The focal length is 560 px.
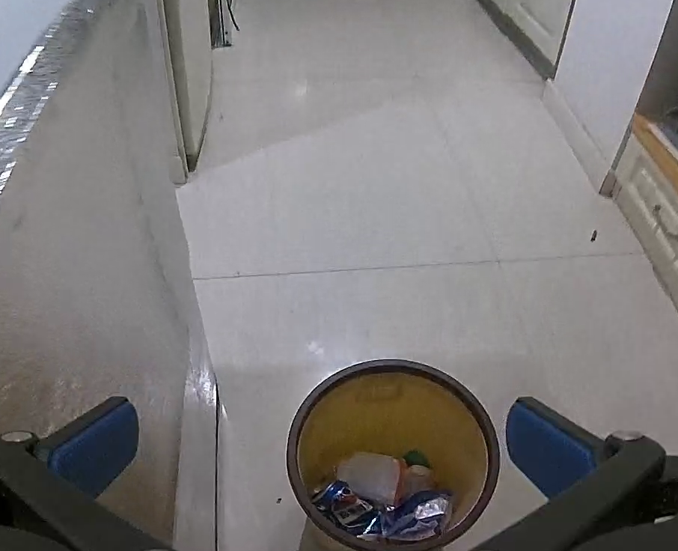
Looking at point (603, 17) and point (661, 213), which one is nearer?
point (661, 213)

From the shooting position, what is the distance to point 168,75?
1.109 meters

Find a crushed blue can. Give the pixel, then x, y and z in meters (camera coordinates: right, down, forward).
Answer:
[346,501], at (0.012, 0.311, 0.726)

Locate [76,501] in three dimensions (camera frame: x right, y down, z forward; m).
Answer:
(-0.039, 0.034, 0.073)

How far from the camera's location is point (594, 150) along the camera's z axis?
1393 millimetres

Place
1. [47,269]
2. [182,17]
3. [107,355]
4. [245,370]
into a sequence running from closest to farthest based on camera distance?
[47,269] → [107,355] → [245,370] → [182,17]

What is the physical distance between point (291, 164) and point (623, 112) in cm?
86.0

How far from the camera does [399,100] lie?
161.3 cm

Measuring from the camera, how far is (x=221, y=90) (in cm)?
162.1

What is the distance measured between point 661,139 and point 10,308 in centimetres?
130.9

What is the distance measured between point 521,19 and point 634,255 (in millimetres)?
1039

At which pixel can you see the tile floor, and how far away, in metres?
[399, 176], 1.373 metres

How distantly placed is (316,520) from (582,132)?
4.322ft

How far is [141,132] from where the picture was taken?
0.437 m

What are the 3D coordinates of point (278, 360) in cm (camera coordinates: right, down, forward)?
(-11.0, 15.5, 101.1)

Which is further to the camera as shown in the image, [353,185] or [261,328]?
[353,185]

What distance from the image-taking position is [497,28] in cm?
205.5

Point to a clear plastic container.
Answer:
(373, 475)

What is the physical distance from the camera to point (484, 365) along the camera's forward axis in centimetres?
102.4

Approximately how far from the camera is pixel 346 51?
1825 mm
